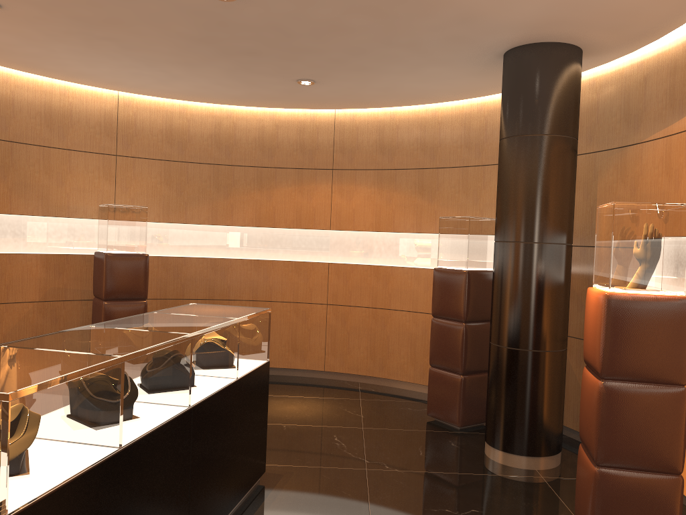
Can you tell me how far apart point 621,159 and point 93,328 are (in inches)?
167

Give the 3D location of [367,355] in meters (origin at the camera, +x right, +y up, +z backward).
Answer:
(0.30, -1.18, -7.20)

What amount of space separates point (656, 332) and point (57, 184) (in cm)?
593

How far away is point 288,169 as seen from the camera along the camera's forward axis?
7.38 metres

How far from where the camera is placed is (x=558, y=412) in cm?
469

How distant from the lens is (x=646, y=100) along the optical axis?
4666 millimetres

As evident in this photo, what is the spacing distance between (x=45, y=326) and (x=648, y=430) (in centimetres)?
586

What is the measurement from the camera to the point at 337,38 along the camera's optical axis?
184 inches

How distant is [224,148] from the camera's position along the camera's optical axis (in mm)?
7311

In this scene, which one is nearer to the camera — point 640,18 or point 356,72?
point 640,18

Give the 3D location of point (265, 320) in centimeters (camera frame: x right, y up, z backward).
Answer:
(-53, -44, -411)

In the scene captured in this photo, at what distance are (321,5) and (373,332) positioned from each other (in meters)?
4.12

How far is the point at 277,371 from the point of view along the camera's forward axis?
750 centimetres

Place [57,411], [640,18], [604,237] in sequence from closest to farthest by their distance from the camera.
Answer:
1. [57,411]
2. [604,237]
3. [640,18]

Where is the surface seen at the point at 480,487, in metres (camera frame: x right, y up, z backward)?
(0.99, -1.65, -4.25)

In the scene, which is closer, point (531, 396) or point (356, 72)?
point (531, 396)

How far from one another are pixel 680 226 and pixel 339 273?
14.8 ft

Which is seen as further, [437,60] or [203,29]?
[437,60]

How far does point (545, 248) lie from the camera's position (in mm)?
4592

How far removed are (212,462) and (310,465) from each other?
1.41 m

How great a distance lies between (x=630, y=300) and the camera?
325cm

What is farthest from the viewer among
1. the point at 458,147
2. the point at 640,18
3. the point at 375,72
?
the point at 458,147

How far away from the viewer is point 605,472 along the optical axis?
3.30 meters
